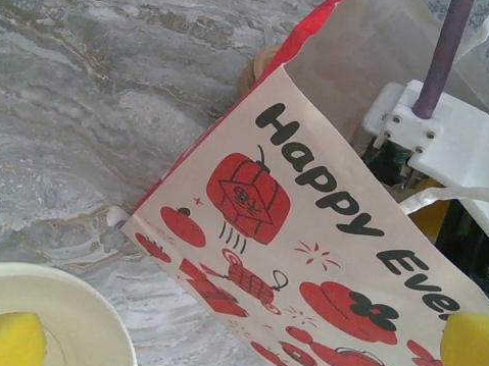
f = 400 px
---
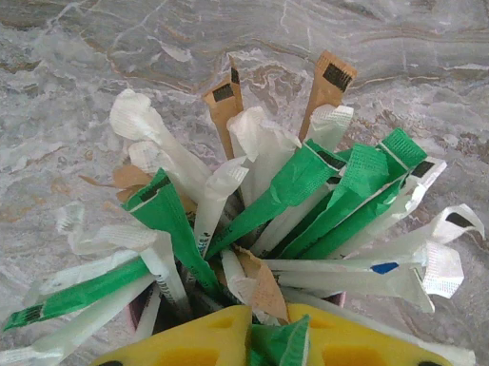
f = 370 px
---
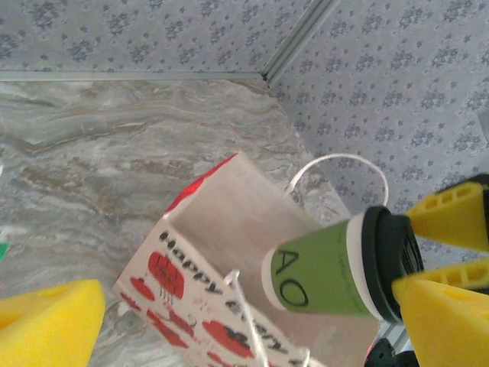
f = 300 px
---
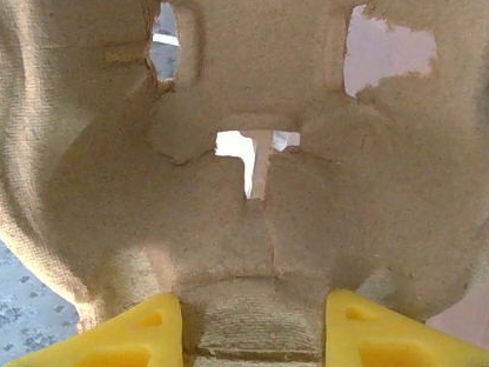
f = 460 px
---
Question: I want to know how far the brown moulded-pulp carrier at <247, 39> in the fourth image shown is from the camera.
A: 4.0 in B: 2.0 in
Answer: A

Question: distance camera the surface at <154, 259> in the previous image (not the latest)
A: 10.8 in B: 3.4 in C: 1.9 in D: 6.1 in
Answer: A

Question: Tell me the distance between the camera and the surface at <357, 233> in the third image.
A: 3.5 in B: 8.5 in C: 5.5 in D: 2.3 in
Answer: B

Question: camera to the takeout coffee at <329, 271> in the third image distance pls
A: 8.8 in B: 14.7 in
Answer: A

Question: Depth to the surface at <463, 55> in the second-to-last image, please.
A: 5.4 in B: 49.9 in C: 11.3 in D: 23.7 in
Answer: D

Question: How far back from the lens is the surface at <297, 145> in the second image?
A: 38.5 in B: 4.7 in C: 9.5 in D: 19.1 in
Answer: B

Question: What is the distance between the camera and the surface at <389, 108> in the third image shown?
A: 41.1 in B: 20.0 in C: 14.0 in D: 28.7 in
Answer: D

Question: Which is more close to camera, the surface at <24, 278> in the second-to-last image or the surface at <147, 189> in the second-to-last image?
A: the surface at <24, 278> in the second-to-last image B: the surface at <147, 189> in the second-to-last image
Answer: A

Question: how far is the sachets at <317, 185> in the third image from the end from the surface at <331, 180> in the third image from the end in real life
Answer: 0.2 in.

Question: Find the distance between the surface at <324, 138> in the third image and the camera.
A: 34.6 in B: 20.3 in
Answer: A

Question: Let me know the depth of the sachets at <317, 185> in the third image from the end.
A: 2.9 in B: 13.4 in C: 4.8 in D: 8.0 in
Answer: C

